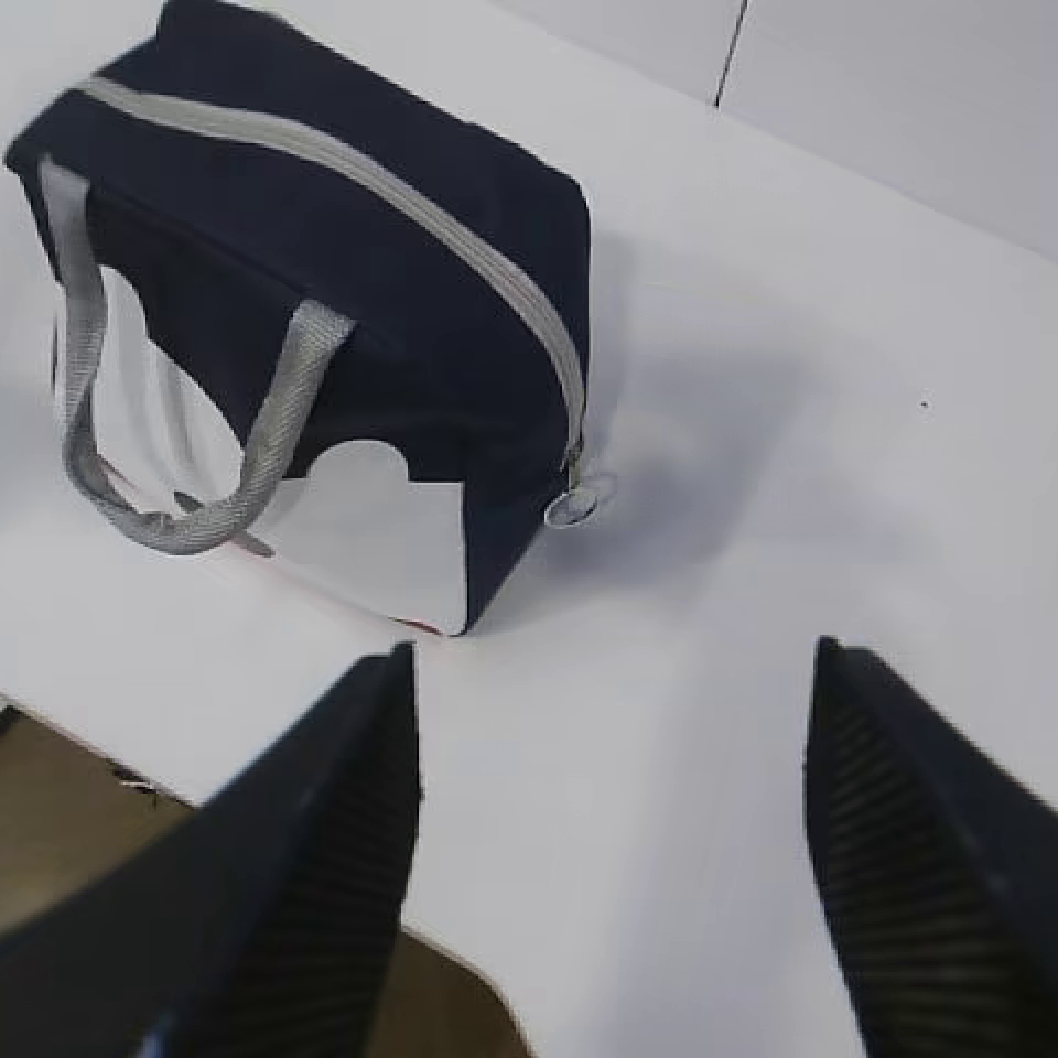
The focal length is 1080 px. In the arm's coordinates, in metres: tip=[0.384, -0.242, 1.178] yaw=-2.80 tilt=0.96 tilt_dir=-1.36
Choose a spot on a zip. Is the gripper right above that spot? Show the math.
Zip: pixel (292, 137)
Spot straight below the gripper: (430, 1009)
Gap right in the image ~ -0.078 m
Gap up in the image ~ 0.270 m
Image right, in the arm's axes = (cos(yaw), sin(yaw)) = (cos(-2.80), sin(-2.80)) = (-0.942, -0.335)
Image up, in the arm's axes = (-sin(yaw), cos(yaw)) = (0.335, -0.942)
Move = gap right * image right + gap up * image up = -0.078 * (-0.942, -0.335) + 0.270 * (0.335, -0.942) = (0.164, -0.228) m
New position = tip + move = (0.384, -0.242) + (0.164, -0.228) = (0.548, -0.470) m
Distance to move = sqrt(0.164**2 + (-0.228)**2) = 0.281 m
Lined up (within 0.02 m)? 0.281 >= 0.02, so no
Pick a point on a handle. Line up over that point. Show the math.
Handle: pixel (316, 336)
Spot straight below the gripper: (430, 1009)
Gap right in the image ~ -0.061 m
Gap up in the image ~ 0.187 m
Image right, in the arm's axes = (cos(yaw), sin(yaw)) = (cos(-2.80), sin(-2.80)) = (-0.942, -0.335)
Image up, in the arm's axes = (-sin(yaw), cos(yaw)) = (0.335, -0.942)
Move = gap right * image right + gap up * image up = -0.061 * (-0.942, -0.335) + 0.187 * (0.335, -0.942) = (0.120, -0.156) m
New position = tip + move = (0.384, -0.242) + (0.120, -0.156) = (0.504, -0.398) m
Distance to move = sqrt(0.120**2 + (-0.156)**2) = 0.197 m
Lined up to begin with (within 0.02 m)? 0.197 >= 0.02, so no
